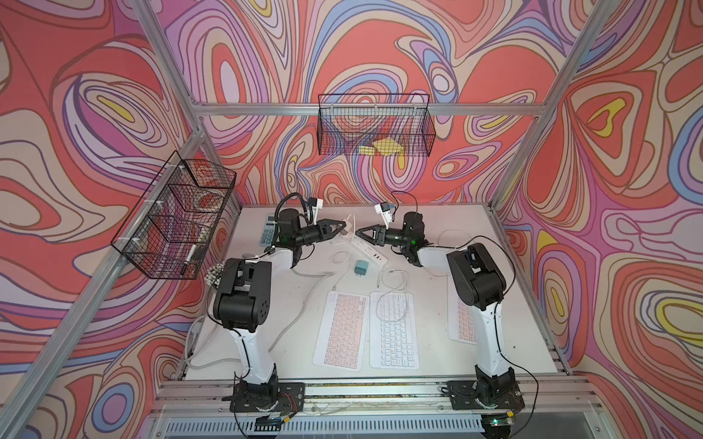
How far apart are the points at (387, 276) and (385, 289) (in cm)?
6.3
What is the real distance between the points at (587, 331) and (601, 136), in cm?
54.8
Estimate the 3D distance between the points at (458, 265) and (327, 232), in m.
0.407
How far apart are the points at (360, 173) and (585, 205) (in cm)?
76.0
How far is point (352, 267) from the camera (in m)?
1.014
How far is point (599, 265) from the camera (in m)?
0.727
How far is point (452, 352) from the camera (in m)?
0.847
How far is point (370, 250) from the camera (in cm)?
104.6
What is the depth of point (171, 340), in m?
0.827
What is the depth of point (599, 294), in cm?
73.3
